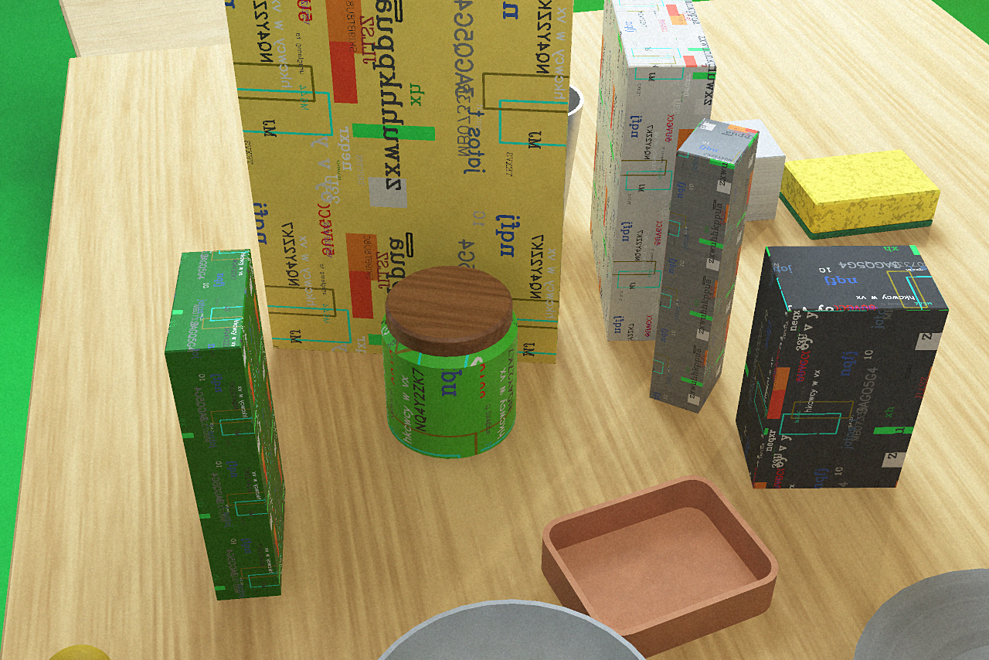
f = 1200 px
Along the camera's viewing axis, the tray is 29 in out.
The span of the sponge @ (858, 194) along its longest direction is 5 in.
The distance between the camera and the sponge @ (858, 194) comes out to 40 in.
From where the picture was taken, the box @ (228, 420) is about 25 in away.
